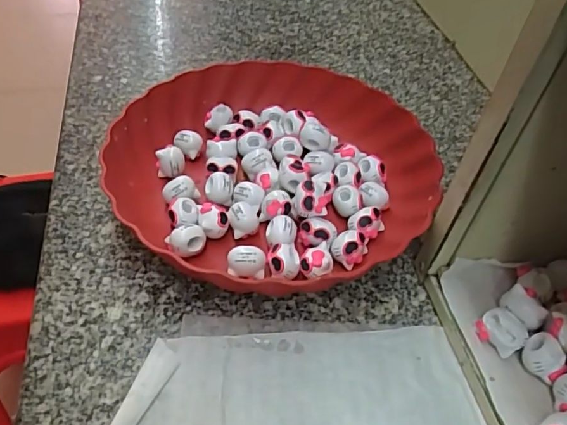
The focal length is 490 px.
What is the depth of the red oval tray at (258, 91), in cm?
39.0
